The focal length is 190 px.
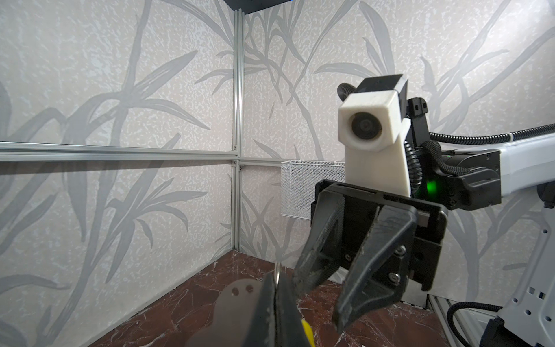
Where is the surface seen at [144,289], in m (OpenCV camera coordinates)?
(-0.377, 0.310, 0.554)

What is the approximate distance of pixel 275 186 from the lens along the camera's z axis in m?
0.817

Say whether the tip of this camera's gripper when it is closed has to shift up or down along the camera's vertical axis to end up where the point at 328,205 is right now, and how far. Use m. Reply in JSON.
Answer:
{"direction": "up", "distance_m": 0.026}

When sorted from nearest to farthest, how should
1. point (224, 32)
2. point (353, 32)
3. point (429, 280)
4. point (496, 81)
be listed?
point (429, 280), point (496, 81), point (353, 32), point (224, 32)

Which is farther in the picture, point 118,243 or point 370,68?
point 370,68

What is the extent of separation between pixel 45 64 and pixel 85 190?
9.24 inches

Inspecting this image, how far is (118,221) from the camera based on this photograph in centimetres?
49.0

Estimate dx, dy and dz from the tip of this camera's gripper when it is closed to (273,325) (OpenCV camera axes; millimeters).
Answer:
(0, -4, -30)

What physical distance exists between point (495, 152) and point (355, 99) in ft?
0.721

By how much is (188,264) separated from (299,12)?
95.8 cm

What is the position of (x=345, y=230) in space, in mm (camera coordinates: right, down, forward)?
(60, 47, 170)

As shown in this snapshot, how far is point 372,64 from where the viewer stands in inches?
25.30

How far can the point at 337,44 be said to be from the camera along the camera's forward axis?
68.5 cm

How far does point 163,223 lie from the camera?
59.7 centimetres

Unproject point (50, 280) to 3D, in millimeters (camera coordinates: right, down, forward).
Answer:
(-452, 200, 388)

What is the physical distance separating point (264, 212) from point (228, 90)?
1.666 ft

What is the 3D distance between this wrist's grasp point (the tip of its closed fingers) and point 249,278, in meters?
0.635

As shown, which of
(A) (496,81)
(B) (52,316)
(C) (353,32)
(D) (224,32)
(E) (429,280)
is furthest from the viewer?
(D) (224,32)

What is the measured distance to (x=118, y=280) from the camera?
496 millimetres

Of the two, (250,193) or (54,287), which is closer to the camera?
(54,287)

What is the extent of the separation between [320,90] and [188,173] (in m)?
0.548

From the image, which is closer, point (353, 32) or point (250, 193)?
point (353, 32)

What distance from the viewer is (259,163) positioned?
81.8cm

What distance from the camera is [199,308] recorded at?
52.0 centimetres

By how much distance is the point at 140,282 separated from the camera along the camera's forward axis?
1.778 ft

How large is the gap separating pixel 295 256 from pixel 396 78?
76.8 centimetres

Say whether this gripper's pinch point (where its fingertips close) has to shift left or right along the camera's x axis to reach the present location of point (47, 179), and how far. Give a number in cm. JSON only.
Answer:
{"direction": "left", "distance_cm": 44.3}
